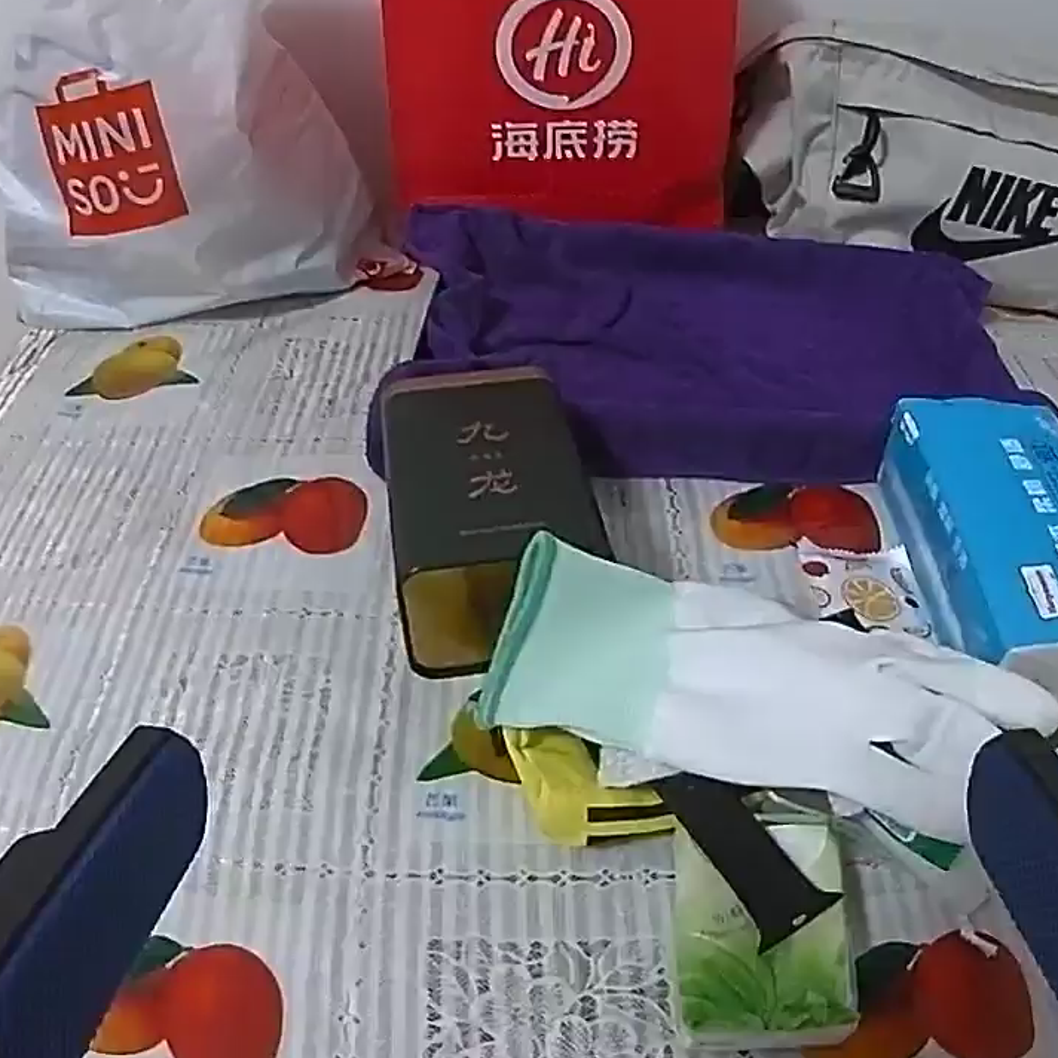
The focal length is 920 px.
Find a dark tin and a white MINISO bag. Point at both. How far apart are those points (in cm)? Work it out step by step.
Dark tin: at (480, 500), depth ~ 34.4 cm
White MINISO bag: at (131, 98), depth ~ 43.2 cm
Gap across the image ~ 30.6 cm
Depth gap = 43.2 - 34.4 = 8.8 cm
Total distance = sqrt(gap across the image**2 + depth gap**2) = sqrt(30.6**2 + 8.8**2) = 31.8 cm
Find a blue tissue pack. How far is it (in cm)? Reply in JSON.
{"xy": [1023, 552], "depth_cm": 33.6}
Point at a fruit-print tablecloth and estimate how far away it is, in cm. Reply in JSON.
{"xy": [161, 574], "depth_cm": 39.0}
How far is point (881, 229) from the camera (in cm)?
59.4
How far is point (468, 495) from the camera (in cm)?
34.6
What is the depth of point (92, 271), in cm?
51.4
